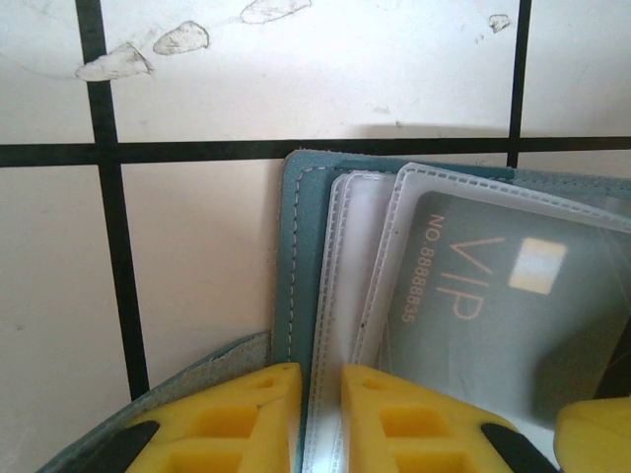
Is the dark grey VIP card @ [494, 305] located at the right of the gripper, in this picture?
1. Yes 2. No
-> 1
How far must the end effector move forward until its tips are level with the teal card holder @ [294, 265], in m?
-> 0.008m.
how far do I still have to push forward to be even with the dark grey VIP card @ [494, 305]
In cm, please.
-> 1.7cm.
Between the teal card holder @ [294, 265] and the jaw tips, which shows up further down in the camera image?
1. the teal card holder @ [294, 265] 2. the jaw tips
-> 2
